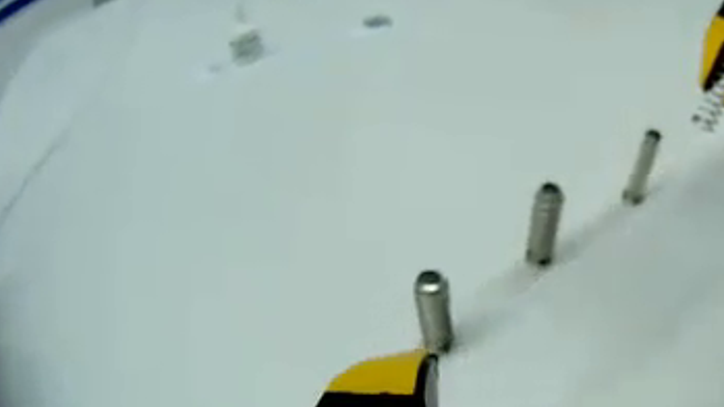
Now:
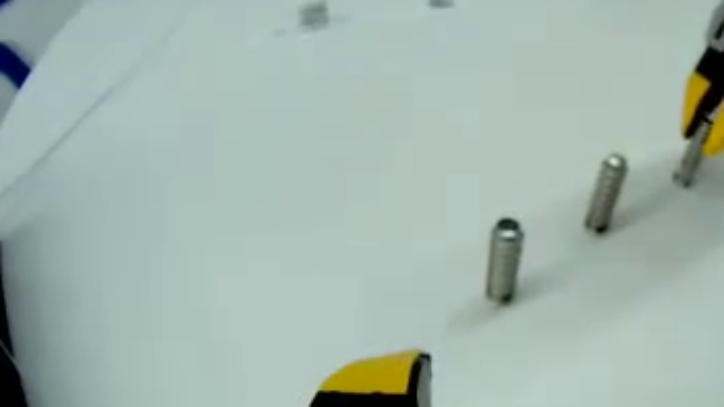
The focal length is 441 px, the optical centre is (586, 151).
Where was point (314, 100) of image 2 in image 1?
[247, 140]
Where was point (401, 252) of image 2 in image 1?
[335, 303]
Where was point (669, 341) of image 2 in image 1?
[623, 380]
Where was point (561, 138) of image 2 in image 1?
[499, 161]
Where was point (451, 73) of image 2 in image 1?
[384, 99]
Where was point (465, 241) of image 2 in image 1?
[401, 287]
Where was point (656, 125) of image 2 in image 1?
[603, 138]
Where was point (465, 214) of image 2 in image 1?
[400, 256]
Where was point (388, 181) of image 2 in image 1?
[321, 225]
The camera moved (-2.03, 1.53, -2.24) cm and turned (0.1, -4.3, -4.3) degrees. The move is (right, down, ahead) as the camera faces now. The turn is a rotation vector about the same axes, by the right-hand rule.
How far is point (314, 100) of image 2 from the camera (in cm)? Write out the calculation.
Match in image 1: (247, 140)
Lens distortion: too large to triangulate
Depth by eye: about 32.5 cm
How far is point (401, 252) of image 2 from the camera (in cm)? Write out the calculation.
Match in image 1: (335, 303)
Lens distortion: too large to triangulate
Depth by eye: about 23.8 cm
